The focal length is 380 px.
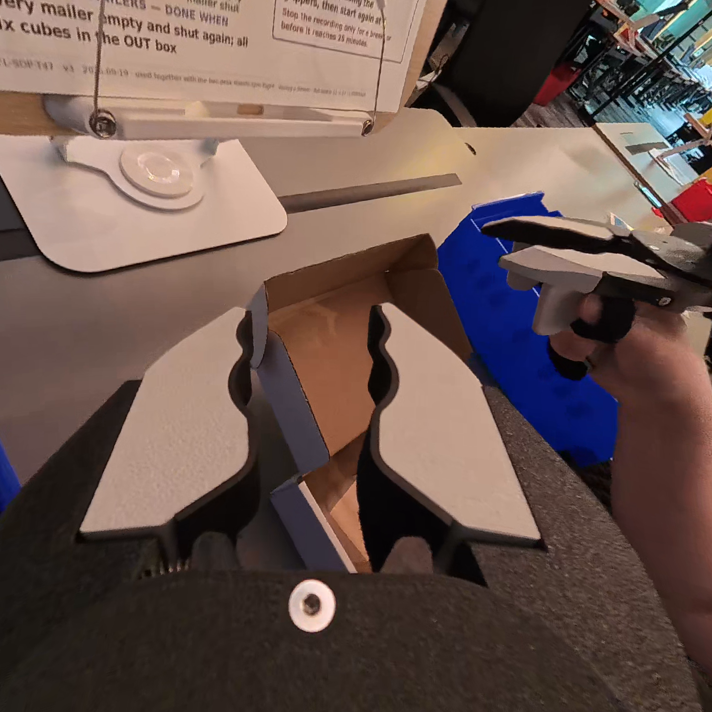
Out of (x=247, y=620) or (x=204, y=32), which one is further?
(x=204, y=32)

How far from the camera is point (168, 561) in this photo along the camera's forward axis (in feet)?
0.206

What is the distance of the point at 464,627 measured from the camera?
0.168ft

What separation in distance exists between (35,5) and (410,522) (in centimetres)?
21.3

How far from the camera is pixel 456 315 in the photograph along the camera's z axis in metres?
0.301

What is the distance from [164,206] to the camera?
12.16 inches

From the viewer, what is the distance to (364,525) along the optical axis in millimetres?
261

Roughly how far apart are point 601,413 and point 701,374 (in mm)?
109

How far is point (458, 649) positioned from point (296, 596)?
0.020 metres

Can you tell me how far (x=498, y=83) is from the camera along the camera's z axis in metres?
1.283

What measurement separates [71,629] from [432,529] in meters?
0.052

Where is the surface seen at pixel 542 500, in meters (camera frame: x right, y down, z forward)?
(0.031, 0.025, 0.072)

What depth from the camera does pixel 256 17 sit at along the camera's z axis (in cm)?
18.9

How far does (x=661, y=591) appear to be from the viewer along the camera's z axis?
15.86 inches

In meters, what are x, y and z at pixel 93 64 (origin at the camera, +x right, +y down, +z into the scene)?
(-0.113, -0.125, 0.146)

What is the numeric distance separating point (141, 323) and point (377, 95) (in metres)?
0.239

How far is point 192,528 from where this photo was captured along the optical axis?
0.207ft

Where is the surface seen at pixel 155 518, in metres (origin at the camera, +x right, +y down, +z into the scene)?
(-0.033, 0.027, 0.061)

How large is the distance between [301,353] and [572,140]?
1.515 meters
